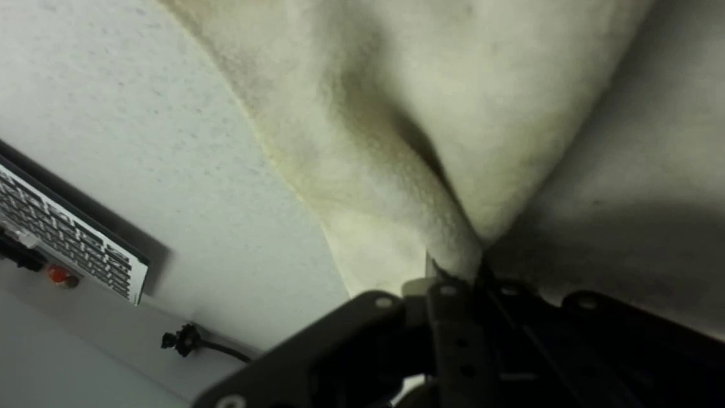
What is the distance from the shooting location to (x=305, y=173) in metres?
0.159

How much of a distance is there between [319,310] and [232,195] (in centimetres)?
14.8

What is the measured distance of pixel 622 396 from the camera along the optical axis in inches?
3.11

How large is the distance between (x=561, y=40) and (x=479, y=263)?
7.2cm

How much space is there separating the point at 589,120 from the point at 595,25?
28 millimetres

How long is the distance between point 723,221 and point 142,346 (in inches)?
37.65

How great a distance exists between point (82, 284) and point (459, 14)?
124.1 cm

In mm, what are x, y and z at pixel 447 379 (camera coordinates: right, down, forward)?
(16, 33, 86)

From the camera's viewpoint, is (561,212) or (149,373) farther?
(149,373)

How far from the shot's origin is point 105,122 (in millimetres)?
246

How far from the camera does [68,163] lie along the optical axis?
34.2 cm

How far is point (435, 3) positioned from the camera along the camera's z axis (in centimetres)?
10.2

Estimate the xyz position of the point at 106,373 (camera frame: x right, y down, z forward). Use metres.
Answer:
(-0.497, 0.329, 0.900)

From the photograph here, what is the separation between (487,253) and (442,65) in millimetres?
87

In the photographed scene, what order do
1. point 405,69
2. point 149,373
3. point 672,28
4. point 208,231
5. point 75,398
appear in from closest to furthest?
point 672,28
point 405,69
point 208,231
point 149,373
point 75,398

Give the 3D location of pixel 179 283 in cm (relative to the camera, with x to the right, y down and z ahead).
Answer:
(-21.6, 9.5, 55.0)

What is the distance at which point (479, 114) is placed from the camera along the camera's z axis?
115 mm

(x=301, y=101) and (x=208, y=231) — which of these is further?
(x=208, y=231)

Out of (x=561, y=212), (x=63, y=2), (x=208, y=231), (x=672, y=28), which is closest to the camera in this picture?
(x=672, y=28)

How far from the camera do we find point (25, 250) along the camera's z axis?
1.248 meters

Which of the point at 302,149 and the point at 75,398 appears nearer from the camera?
the point at 302,149

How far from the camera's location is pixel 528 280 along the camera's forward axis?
0.588 ft

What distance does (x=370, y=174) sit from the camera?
0.462 feet
